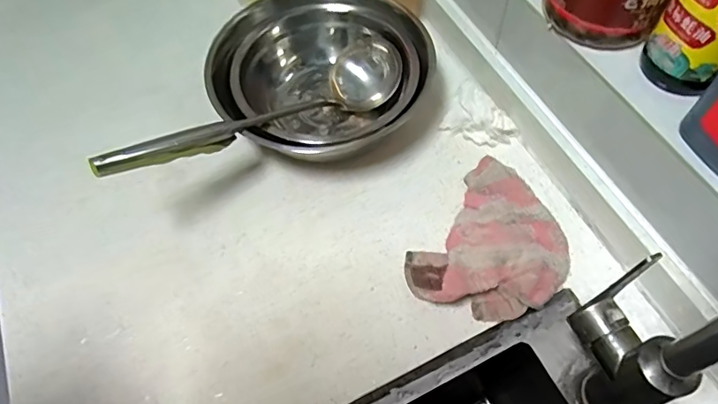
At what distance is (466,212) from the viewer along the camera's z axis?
1.720ft

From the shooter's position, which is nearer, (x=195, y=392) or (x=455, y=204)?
(x=195, y=392)

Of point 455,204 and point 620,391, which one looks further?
point 455,204

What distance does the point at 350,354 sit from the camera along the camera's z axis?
0.469m

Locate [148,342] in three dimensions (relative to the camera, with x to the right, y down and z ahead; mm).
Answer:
(-203, 136, 492)

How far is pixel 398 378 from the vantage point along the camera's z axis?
461mm

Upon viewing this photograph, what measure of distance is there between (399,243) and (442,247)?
45mm

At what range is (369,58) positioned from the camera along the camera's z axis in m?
0.614

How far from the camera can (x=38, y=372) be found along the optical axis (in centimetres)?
48.3

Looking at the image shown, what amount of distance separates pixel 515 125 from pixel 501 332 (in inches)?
9.60

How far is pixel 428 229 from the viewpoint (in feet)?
1.741

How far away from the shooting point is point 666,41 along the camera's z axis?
41.3 cm

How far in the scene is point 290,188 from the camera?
1.861ft

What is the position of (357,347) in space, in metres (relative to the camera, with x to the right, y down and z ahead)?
(-0.001, 0.137, 0.472)

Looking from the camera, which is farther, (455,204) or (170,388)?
(455,204)

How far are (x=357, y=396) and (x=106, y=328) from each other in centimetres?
25.5

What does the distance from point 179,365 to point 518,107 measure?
1.490ft

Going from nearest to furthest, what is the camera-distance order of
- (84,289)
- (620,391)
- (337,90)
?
(620,391)
(84,289)
(337,90)

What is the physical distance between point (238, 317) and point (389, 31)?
38.0cm

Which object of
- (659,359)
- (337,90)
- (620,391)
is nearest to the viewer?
(659,359)

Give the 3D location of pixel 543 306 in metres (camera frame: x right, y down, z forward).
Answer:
(0.181, 0.102, 0.484)

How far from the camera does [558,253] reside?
0.502 m

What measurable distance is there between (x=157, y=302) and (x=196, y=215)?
0.101m
